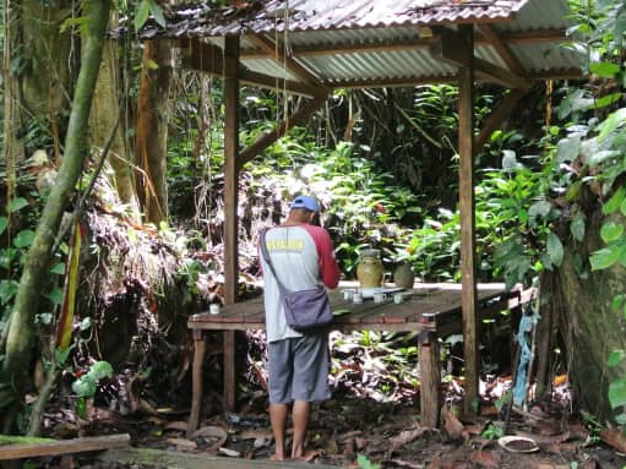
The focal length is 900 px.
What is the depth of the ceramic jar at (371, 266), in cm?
693.4
